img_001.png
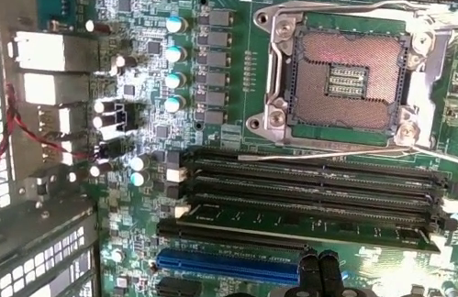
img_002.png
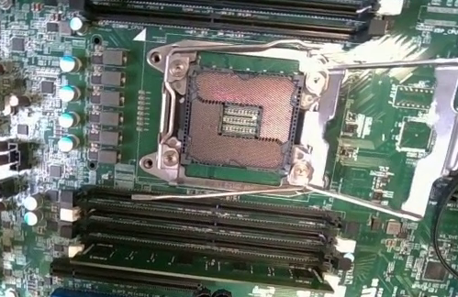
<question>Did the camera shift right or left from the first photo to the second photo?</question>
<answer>right</answer>
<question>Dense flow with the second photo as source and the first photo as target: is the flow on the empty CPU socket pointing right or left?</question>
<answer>right</answer>
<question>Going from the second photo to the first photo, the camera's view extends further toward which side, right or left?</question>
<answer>left</answer>
